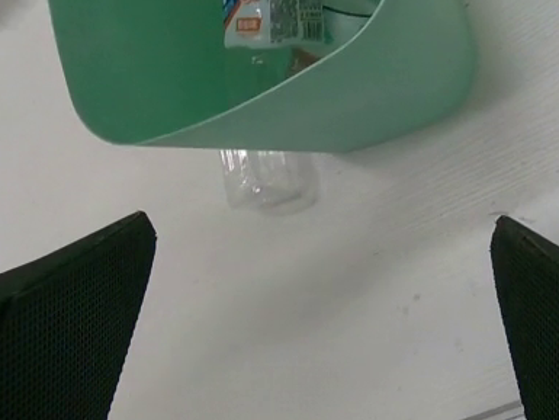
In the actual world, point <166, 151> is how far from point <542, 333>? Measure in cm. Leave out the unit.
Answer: 55
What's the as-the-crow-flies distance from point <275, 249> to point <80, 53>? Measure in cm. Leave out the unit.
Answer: 28
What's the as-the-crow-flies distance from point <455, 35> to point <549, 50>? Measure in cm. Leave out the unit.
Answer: 12
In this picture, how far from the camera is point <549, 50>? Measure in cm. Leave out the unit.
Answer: 43
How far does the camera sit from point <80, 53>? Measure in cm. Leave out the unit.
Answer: 34
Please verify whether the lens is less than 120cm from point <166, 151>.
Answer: yes
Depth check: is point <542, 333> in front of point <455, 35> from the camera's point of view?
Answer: yes
